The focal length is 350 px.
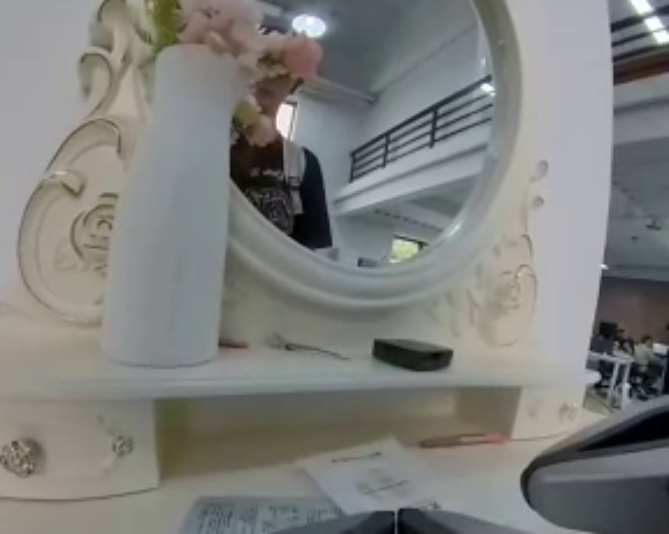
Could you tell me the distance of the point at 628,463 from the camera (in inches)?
3.31

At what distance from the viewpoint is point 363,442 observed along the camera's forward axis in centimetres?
32.9

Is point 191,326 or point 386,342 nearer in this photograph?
point 191,326

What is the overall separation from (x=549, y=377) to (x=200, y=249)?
415 mm

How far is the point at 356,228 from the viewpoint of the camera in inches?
190.14

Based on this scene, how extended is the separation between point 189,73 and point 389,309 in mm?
306

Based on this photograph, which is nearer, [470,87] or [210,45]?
[210,45]

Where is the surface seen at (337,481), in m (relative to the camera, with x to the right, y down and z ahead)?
(-0.002, 0.167, 0.241)

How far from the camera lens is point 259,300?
0.359 meters

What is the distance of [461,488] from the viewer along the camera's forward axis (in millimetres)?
250

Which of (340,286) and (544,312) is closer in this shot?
(340,286)

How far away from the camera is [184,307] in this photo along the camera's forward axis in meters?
0.247

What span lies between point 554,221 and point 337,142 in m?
4.438

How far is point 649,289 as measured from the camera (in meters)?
4.433

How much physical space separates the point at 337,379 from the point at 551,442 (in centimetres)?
32.7

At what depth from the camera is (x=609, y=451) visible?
94 mm

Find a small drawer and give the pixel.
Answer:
(26, 453)

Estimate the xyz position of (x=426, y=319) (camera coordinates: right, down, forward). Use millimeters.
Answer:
(118, 66, 440)
